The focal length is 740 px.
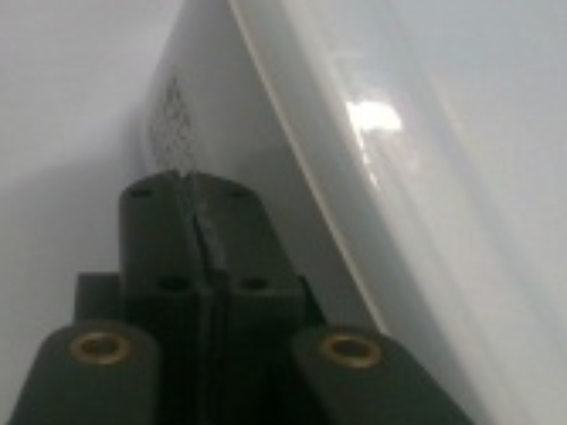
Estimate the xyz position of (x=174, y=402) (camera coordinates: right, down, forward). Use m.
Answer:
(-0.012, 0.022, 0.082)

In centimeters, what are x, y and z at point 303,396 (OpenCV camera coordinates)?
(0.2, 1.8, 7.2)

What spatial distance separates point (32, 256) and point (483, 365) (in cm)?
11.2

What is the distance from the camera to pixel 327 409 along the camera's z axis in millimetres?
68

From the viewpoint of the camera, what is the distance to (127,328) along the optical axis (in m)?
0.077

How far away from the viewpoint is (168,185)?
117mm

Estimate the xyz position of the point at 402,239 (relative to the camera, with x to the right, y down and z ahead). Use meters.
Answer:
(0.013, 0.003, 0.086)

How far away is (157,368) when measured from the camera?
7.1cm

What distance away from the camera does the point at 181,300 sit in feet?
0.267

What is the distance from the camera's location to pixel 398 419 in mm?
68

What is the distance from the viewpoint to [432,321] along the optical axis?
0.278 feet

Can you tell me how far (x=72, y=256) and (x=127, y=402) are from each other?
109mm

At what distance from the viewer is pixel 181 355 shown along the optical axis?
82mm

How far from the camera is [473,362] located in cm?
8.4
